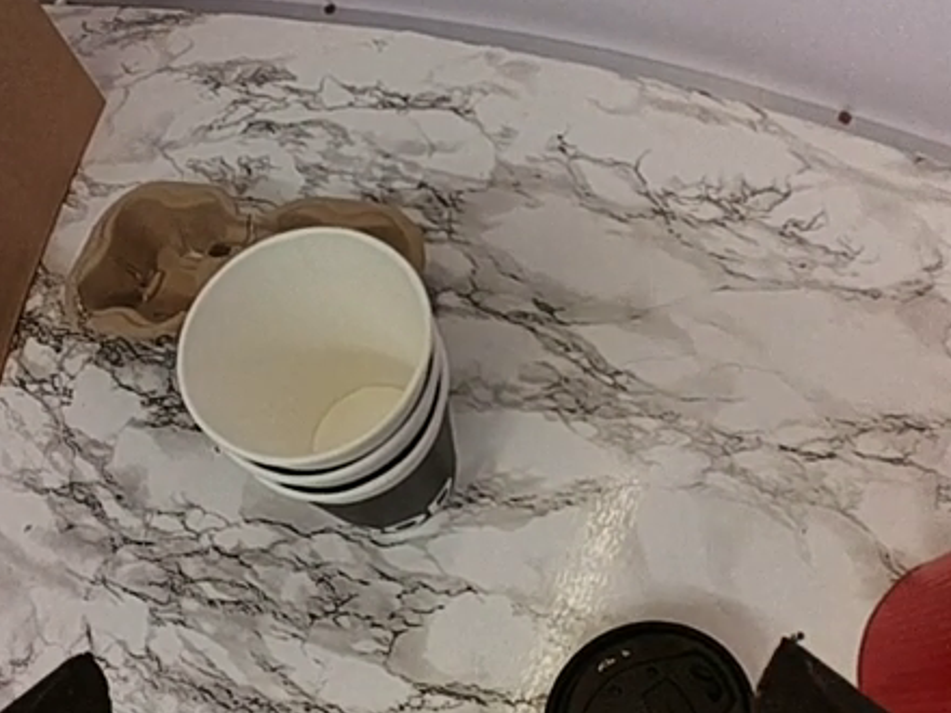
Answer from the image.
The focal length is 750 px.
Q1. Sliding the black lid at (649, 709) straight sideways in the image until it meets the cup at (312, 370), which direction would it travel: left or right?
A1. left

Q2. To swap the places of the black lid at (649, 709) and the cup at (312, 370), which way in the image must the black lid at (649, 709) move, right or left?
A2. left

